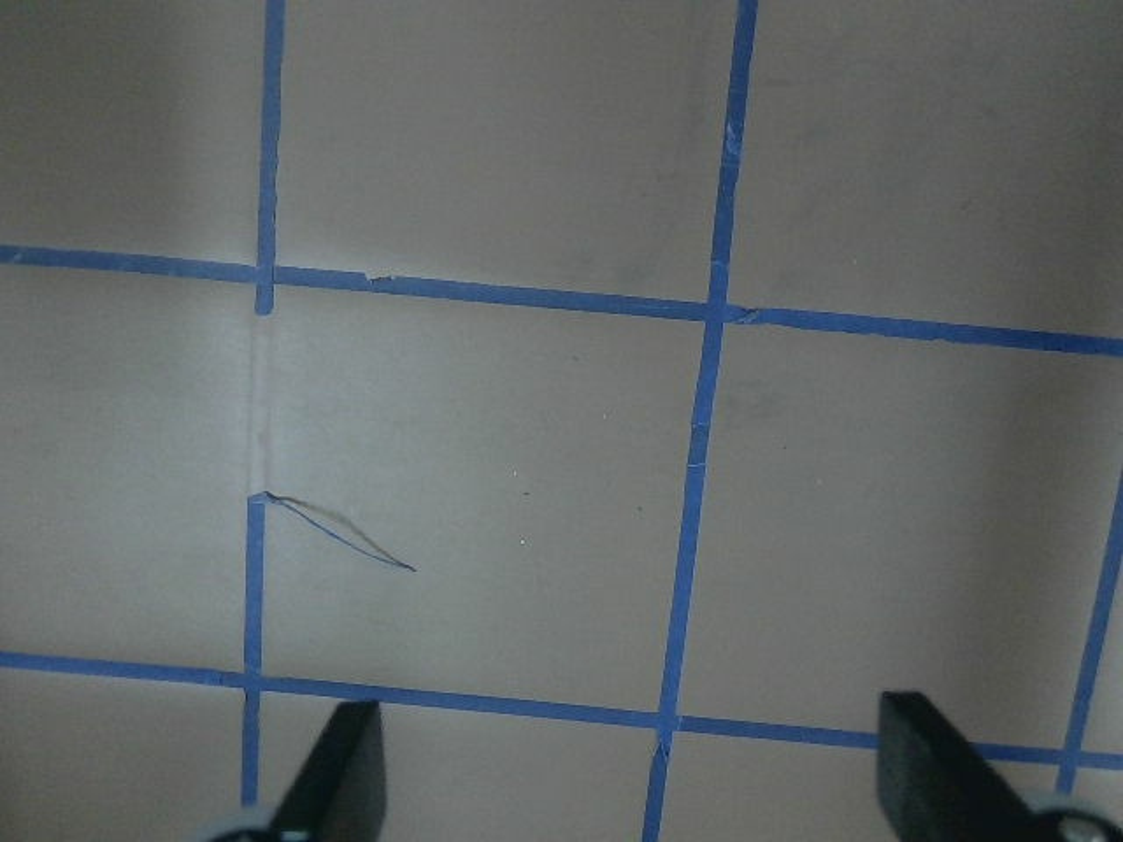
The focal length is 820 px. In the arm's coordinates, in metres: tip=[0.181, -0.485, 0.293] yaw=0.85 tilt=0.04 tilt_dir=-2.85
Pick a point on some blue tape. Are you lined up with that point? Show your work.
Blue tape: at (1081, 706)
Where the gripper would land: (606, 475)
Error right in the image ≈ 0.274 m
Error up in the image ≈ -0.142 m
Image right, in the arm's axes = (cos(yaw), sin(yaw)) = (cos(0.85), sin(0.85)) = (0.660, 0.751)
Image up, in the arm's axes = (-sin(yaw), cos(yaw)) = (-0.751, 0.660)
Move = error right × image right + error up × image up = 0.274 × (0.660, 0.751) + (-0.142) × (-0.751, 0.660) = (0.287, 0.112) m
Goal = tip + move = (0.181, -0.485) + (0.287, 0.112) = (0.468, -0.373) m
Distance to move = √(0.287² + 0.112²) = 0.308 m
Lined up (within 0.02 m)? 0.308 ≥ 0.02, so no
